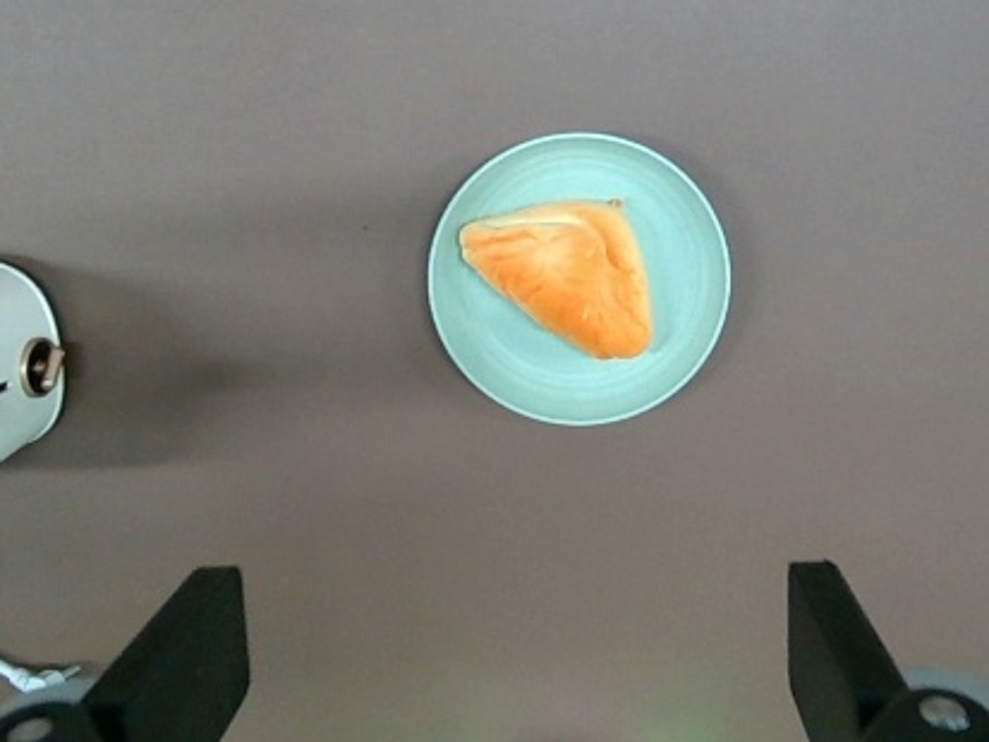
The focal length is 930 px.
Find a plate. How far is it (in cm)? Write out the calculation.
Location: (501, 348)
Edge pixels: (429, 278), (729, 278)
Size in pixels = 729 − 429 = 300 px
Actual size ≈ 20.0 cm
Depth = focal length × actual size / size in pixels = 930 × 20.0 / 300 = 62.0 cm
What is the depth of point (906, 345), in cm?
64.8
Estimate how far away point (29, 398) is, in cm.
59.3
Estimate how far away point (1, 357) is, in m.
0.567
